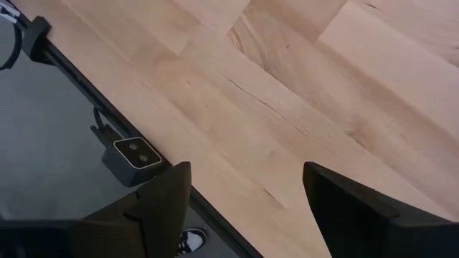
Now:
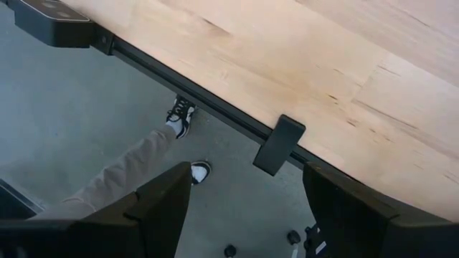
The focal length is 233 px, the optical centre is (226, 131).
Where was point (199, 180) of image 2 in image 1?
[193, 249]
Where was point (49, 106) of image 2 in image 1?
[65, 139]
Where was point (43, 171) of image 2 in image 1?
[35, 200]
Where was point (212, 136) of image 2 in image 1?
hidden
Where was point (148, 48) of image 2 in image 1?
[205, 194]
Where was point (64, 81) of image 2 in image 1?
[87, 120]
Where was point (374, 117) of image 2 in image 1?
out of view
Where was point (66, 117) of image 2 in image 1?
[77, 152]
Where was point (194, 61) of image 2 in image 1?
[247, 219]
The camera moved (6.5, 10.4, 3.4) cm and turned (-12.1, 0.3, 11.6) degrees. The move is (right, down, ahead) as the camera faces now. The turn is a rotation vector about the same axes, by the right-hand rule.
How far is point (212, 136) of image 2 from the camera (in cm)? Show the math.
In image 1: hidden, so can't triangulate
Estimated depth ~ 119.9 cm
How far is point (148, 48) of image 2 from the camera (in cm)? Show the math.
In image 1: (205, 194)
Lens distortion: small
Without the rotation = (205, 194) rotated by (12.1, -0.3, -11.6) degrees = (212, 147)
Disparity in y = 147 - 48 = 99 px
Pixels from centre = 147 - 131 = 16 px
Depth = (focal length * move down - pixels from centre * move ahead) / disparity = (233 * 10.4 - 16 * 3.4) / 99 = (2423.2 - 54.4) / 99 = 2368.8 / 99 = 23.9 cm
